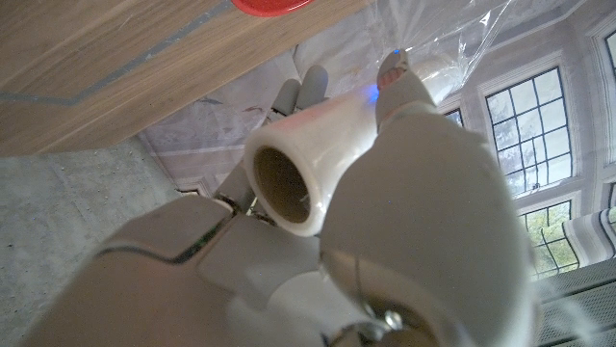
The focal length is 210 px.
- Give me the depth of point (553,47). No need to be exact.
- Somewhere near 50 cm.
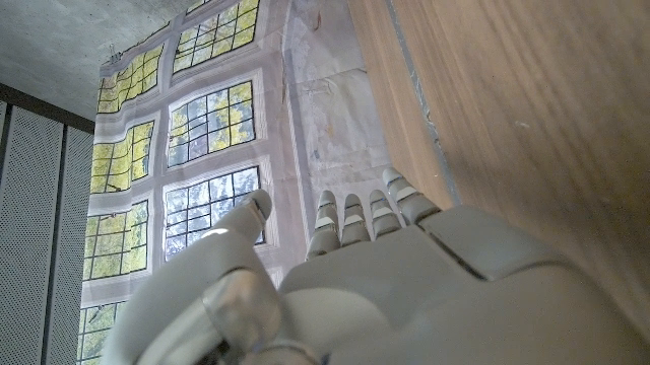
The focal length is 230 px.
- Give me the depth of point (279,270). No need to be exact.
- Somewhere near 47 cm.
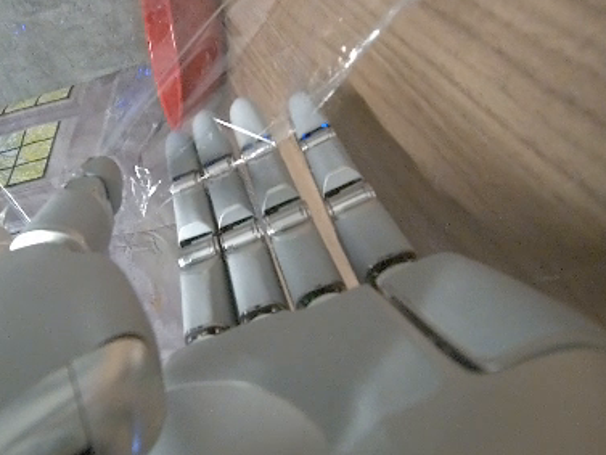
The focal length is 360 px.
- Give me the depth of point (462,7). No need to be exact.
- Somewhere near 13 cm.
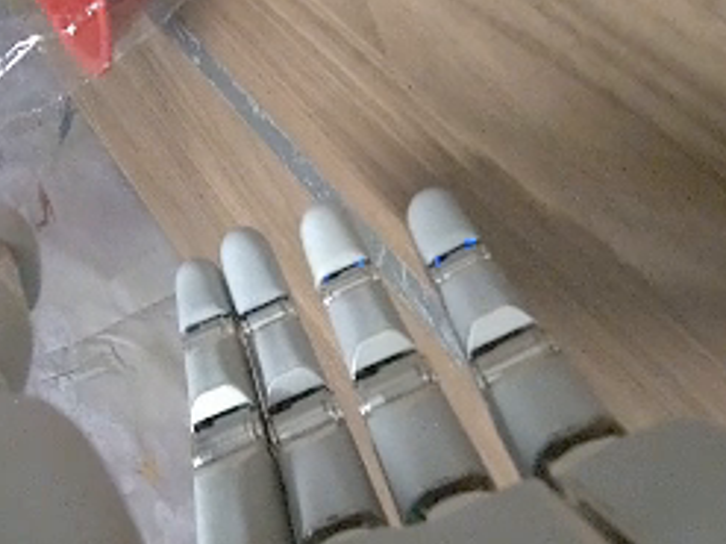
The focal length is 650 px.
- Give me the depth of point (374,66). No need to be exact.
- Somewhere near 22 cm.
